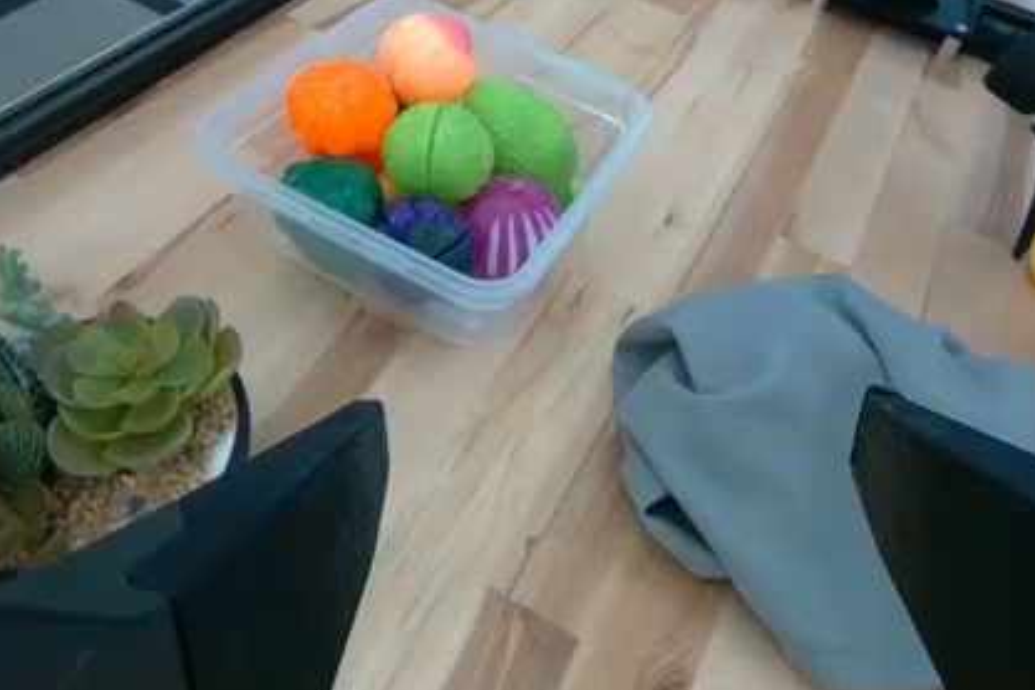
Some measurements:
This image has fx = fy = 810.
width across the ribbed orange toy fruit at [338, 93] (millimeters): 50
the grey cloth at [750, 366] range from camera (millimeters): 335
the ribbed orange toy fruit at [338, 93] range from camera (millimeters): 373
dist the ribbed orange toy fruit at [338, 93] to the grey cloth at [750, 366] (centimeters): 22
